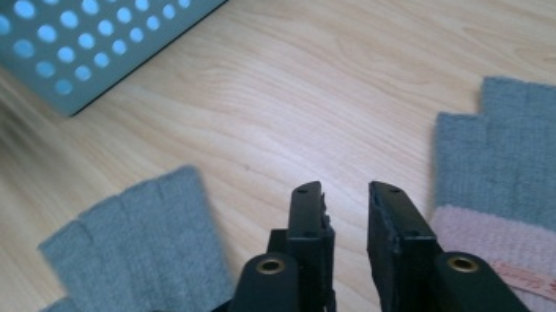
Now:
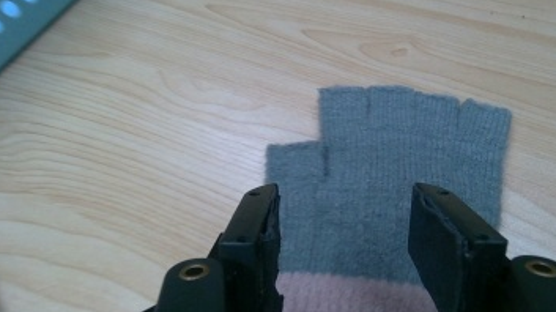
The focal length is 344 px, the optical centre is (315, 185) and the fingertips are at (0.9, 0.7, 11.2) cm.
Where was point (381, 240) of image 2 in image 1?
[539, 198]
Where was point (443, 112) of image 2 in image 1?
out of view
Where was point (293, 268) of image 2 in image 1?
[463, 206]
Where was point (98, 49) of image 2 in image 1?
[283, 13]
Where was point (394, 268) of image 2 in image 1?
[550, 221]
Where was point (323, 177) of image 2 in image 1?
[486, 145]
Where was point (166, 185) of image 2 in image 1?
[342, 128]
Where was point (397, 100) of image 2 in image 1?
[553, 97]
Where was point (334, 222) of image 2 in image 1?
[494, 180]
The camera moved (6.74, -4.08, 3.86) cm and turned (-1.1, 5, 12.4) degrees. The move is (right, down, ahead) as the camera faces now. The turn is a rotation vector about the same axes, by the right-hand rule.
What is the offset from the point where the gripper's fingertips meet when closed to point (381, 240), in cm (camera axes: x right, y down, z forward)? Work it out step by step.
Same point in image 1: (539, 198)
Lens distortion: small
Without the rotation = (539, 198) rotated by (1.1, -5, -12.4) degrees = (496, 148)
Shift in x = 496 - 381 = 115 px
Pixels from centre = 496 - 315 = 181 px
Depth = (focal length * move right - pixels from centre * move ahead) / shift = (344 * 6.74 - 181 * 3.86) / 115 = (2318.56 - 698.66) / 115 = 1619.9 / 115 = 14.1 cm
Right of the camera = (x - centre x) * depth / focal length = (381 - 315) * 14.1 / 344 = 2.7 cm
Down from the camera = (y - centre y) * depth / focal length = (240 - 185) * 14.1 / 344 = 2.3 cm
Offset = (right, down, depth) - fingertips = (2.7, 2.3, 14.1) - (0.9, 0.7, 11.2) = (1.8, 1.6, 2.9) cm
Between the fingers? no
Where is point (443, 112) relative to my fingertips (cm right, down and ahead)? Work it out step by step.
Same point in image 1: out of view, so can't triangulate
Depth: about 17.1 cm
Right of the camera = (x - centre x) * depth / focal length = (443 - 315) * 17.1 / 344 = 6.4 cm
Down from the camera = (y - centre y) * depth / focal length = (112 - 185) * 17.1 / 344 = -3.6 cm
Offset = (right, down, depth) - fingertips = (6.4, -3.6, 17.1) - (0.9, 0.7, 11.2) = (5.5, -4.3, 5.9) cm
Between the fingers? no
